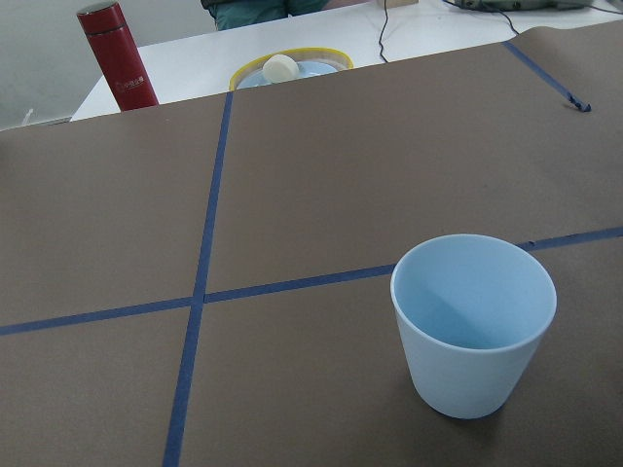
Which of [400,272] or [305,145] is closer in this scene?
[400,272]

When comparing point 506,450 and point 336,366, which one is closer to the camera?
point 506,450

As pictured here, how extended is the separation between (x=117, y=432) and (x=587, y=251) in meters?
0.353

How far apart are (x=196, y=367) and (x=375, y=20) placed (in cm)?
101.8

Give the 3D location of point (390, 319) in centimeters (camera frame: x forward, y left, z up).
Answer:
(32.0, -5.6, -6.0)

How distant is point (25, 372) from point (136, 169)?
0.268 metres

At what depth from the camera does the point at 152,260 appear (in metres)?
0.409

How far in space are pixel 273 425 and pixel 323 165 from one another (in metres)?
0.281

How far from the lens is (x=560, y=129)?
0.458m

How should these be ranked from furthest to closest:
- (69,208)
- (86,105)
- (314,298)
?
(86,105) → (69,208) → (314,298)

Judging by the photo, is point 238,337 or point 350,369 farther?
point 238,337

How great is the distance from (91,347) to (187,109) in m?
0.396

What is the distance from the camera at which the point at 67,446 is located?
286 mm

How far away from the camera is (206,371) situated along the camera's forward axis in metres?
0.313

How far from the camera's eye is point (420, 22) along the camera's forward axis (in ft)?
3.402

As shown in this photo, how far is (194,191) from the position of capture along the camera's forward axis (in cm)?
48.2

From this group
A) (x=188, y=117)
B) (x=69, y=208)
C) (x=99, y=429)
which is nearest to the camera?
(x=99, y=429)

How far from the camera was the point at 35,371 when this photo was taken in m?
0.335

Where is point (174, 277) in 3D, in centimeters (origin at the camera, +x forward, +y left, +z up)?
(38.7, 11.7, -3.6)

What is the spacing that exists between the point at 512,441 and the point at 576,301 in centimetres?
11.5

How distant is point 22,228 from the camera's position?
1.577ft

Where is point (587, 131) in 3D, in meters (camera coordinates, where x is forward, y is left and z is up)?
(0.449, -0.275, 0.103)

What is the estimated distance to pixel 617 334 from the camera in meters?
0.284
